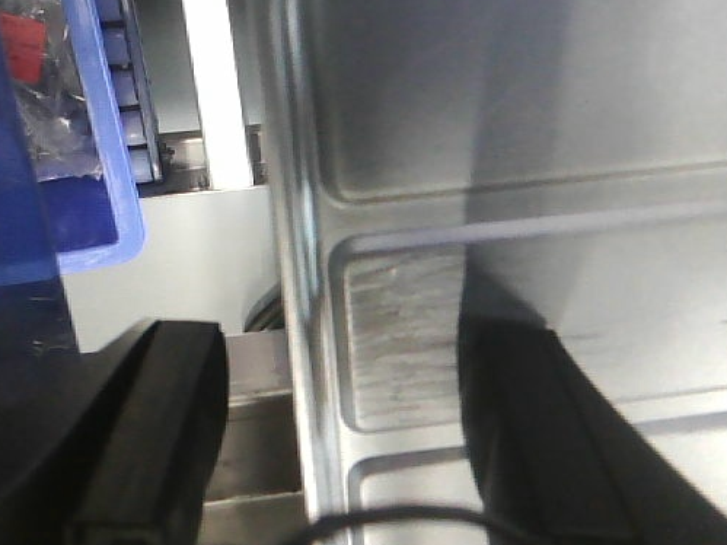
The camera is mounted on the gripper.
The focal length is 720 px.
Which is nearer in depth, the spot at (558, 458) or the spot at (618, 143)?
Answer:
The spot at (558, 458).
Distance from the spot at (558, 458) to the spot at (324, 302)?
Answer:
About 4.4cm.
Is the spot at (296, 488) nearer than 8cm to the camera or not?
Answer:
No.
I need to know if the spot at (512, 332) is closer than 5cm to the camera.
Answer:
No.
